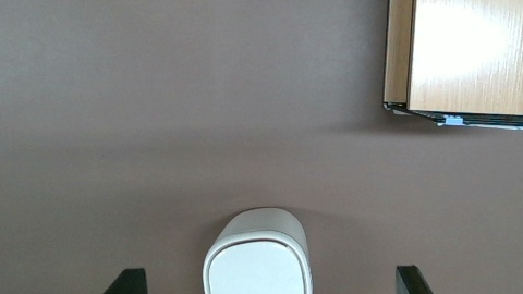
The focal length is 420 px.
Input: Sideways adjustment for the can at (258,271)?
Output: Something like 4.6 centimeters to the left.
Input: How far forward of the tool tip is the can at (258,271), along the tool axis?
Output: Looks like 34.3 centimeters.
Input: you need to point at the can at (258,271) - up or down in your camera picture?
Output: That's a move down.
